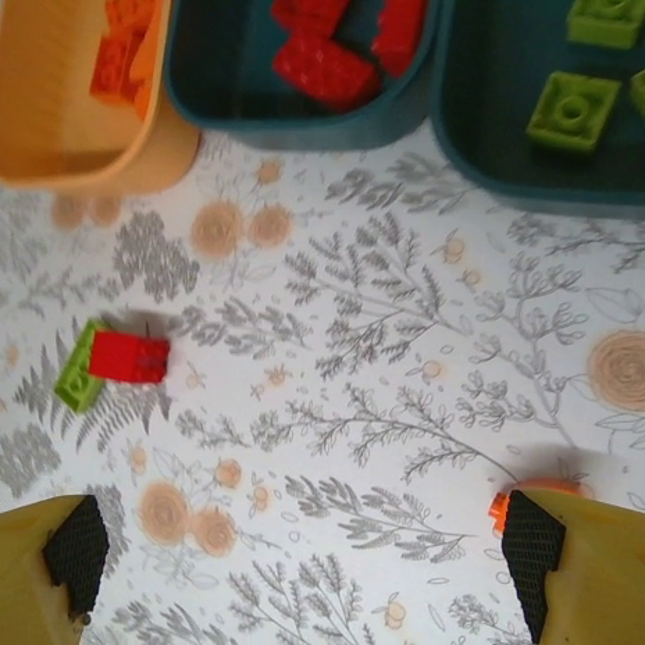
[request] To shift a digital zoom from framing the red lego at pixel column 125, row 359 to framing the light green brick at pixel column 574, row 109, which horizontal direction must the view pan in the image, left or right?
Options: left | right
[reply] right
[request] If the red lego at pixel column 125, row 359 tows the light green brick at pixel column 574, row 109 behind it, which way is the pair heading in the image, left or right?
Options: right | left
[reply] left
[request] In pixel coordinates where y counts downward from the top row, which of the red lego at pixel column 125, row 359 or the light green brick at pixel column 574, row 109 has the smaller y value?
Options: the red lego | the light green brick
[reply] the light green brick
